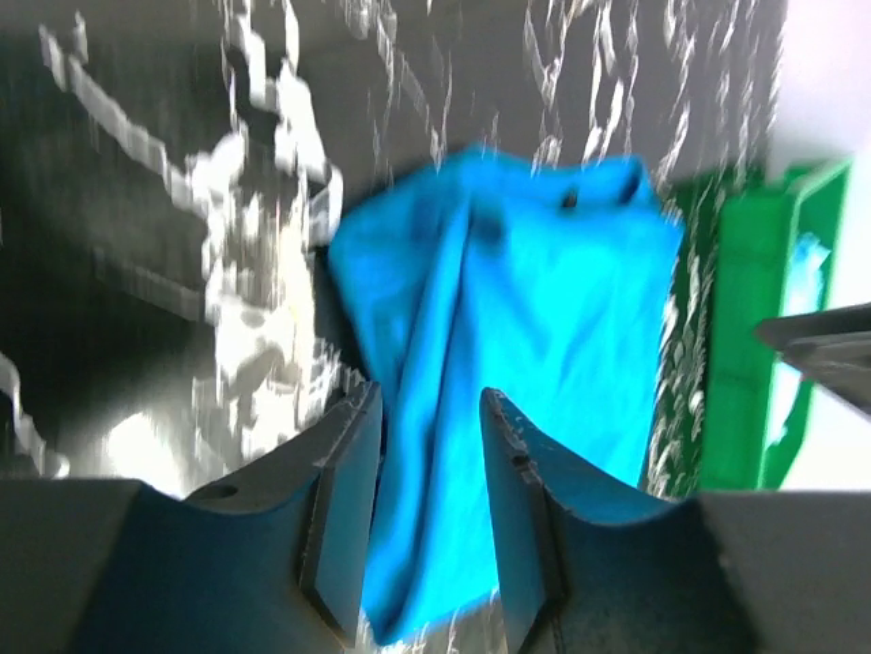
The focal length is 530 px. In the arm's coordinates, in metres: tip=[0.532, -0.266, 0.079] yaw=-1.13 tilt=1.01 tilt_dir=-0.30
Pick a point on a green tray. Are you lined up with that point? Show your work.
Green tray: at (764, 221)
Spot straight below the gripper: (308, 362)
Offset right in the picture ≈ 0.427 m
Offset up in the picture ≈ 0.057 m
Picture right, in the arm's axes = (cos(yaw), sin(yaw)) = (cos(-1.13), sin(-1.13)) = (0.427, -0.904)
Picture up, in the arm's axes = (-sin(yaw), cos(yaw)) = (0.904, 0.427)
Move = offset right * picture right + offset up * picture up = 0.427 * (0.427, -0.904) + 0.057 * (0.904, 0.427) = (0.234, -0.362) m
New position = tip + move = (0.532, -0.266) + (0.234, -0.362) = (0.766, -0.628) m
Length of the move = sqrt(0.234^2 + (-0.362)^2) = 0.431 m
Lined up (within 0.02 m)? 0.431 >= 0.02, so no
